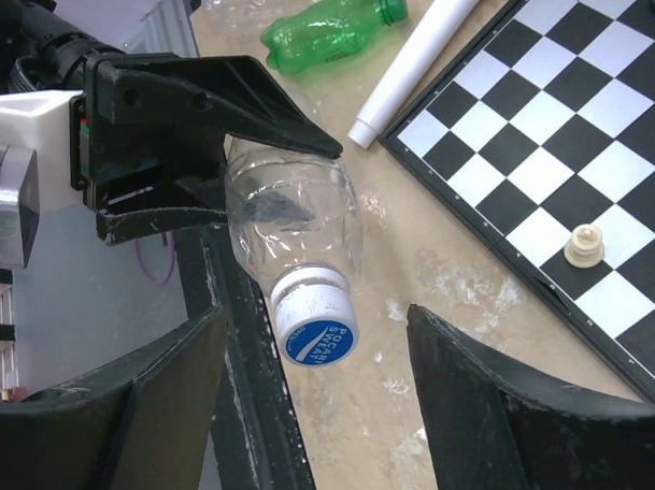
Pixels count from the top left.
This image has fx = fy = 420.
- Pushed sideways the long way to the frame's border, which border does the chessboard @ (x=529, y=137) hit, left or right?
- Left.
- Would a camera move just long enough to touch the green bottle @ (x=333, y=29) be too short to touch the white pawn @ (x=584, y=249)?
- No.
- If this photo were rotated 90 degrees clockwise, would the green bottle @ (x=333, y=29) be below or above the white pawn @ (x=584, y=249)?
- Above.
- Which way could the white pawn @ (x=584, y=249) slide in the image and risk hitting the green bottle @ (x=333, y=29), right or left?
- Left.
